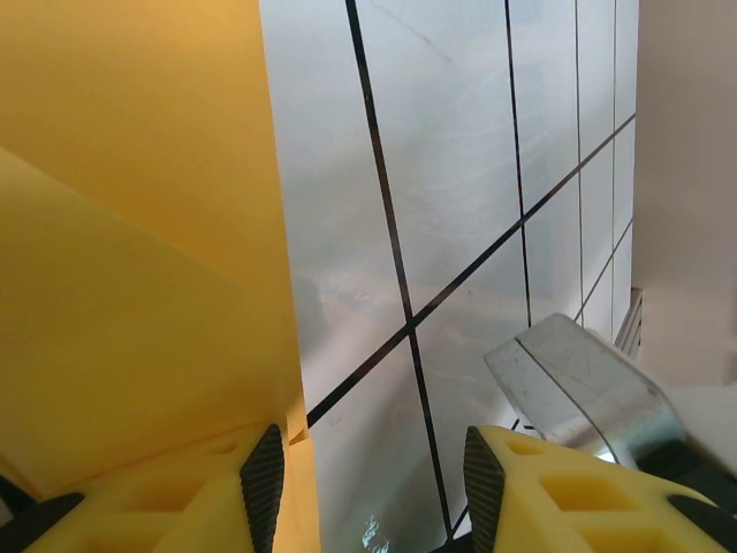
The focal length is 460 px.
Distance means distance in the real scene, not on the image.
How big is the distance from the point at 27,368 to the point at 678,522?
90 mm

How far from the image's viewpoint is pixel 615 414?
0.083 m

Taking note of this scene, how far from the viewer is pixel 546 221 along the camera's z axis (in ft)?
0.799

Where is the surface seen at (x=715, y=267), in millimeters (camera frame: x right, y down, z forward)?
(380, -12, 491)

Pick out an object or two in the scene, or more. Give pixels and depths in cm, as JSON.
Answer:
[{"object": "tiled table", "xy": [461, 173], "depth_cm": 16.4}]

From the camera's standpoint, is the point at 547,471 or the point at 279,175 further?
the point at 279,175

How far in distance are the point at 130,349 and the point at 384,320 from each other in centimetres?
7.5

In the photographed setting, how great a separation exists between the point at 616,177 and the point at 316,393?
1.174ft

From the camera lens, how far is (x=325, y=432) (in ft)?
0.391

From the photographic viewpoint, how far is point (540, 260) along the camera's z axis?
241 millimetres

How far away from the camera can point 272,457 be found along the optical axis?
0.295 ft

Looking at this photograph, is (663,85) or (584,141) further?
(663,85)

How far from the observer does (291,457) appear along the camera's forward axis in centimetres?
10.7

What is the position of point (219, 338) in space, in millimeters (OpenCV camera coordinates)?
(-28, 11, 87)

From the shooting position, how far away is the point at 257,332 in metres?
0.095

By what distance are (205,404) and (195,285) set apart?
23 mm

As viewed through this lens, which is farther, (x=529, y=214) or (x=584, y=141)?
(x=584, y=141)

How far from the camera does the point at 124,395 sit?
0.074 m
